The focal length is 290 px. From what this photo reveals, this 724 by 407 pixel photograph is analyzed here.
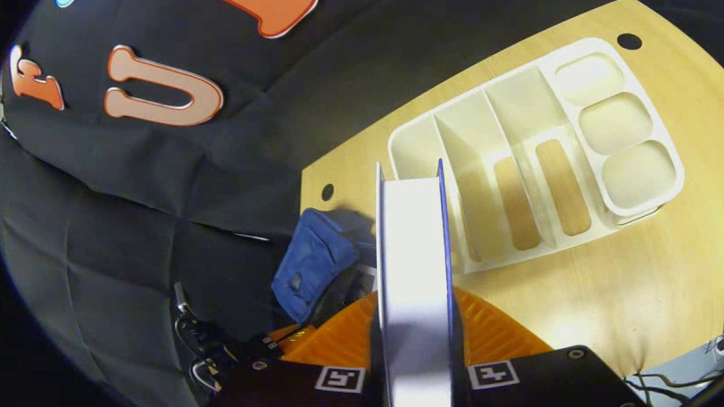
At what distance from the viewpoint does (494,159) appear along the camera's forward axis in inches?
18.41

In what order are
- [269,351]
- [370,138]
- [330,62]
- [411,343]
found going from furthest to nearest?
[370,138]
[330,62]
[269,351]
[411,343]

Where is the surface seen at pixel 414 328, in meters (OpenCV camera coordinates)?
(0.022, 0.066, 0.120)

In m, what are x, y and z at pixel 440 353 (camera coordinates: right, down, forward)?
(0.032, 0.080, 0.113)

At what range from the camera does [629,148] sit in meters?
0.204

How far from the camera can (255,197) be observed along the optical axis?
0.944 metres

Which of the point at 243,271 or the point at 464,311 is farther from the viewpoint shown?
the point at 243,271

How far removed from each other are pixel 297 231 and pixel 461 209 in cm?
38.7

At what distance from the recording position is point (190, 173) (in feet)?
2.603

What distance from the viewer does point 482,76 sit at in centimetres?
52.3

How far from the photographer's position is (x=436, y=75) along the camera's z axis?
0.564 metres

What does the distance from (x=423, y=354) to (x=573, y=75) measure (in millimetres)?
362

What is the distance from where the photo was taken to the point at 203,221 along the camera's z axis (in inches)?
36.04

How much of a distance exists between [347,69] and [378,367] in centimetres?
56.0

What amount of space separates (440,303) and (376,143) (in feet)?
2.119

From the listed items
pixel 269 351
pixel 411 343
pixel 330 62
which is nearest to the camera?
pixel 411 343

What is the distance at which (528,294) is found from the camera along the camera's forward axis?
374 mm

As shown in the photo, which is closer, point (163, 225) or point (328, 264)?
point (328, 264)

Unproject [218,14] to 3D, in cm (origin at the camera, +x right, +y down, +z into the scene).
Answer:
(-24.2, -31.5, 31.3)

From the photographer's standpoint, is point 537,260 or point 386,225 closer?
point 386,225

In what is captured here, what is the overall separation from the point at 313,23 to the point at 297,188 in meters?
0.657

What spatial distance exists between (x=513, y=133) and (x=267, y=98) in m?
0.501

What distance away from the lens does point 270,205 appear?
0.985m
